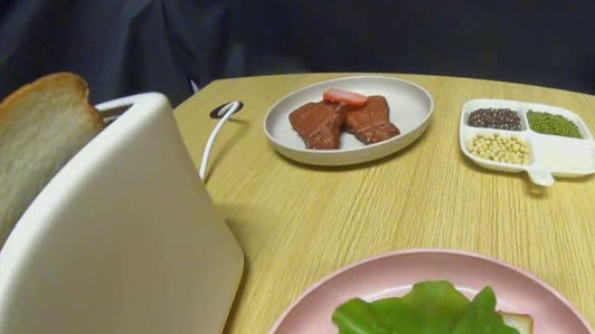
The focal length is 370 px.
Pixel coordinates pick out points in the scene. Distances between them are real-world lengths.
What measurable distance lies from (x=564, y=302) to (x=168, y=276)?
23.0cm

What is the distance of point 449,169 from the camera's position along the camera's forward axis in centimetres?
34.2

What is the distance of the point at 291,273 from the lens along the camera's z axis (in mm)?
271

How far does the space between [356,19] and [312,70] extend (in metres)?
0.17

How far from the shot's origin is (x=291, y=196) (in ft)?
1.16

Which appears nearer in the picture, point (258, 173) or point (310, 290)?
point (310, 290)

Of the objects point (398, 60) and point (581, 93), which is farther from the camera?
point (398, 60)

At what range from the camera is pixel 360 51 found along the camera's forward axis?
28.51 inches

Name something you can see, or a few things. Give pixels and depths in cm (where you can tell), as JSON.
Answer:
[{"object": "divided dish", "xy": [574, 155], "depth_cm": 30.5}, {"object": "slice", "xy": [20, 150]}, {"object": "white cord", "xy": [214, 133]}, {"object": "white toaster", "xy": [104, 284]}, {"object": "white dish", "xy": [411, 114], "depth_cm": 43.5}]

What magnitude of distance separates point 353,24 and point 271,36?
21.5 centimetres

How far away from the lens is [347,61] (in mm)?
754

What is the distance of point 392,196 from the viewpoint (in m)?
0.32

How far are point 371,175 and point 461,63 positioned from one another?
1.388 feet

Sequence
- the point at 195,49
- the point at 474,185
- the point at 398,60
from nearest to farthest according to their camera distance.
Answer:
1. the point at 474,185
2. the point at 398,60
3. the point at 195,49

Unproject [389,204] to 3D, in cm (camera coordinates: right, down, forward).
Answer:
(8.1, 3.8, 31.4)

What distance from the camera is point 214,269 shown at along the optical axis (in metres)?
0.23

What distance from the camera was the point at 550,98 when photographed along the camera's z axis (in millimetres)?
461

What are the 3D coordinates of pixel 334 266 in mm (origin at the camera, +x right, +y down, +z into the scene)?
(26, 85, 268)
